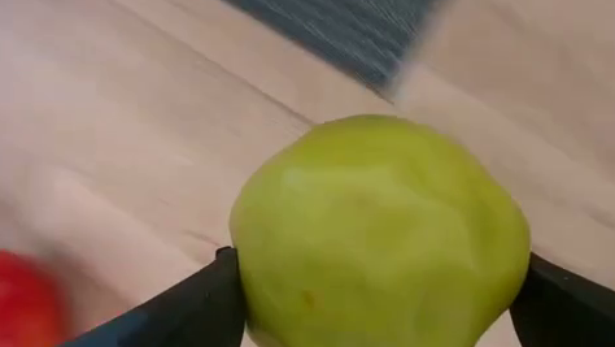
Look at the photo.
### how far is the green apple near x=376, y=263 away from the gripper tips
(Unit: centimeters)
3.0 cm.

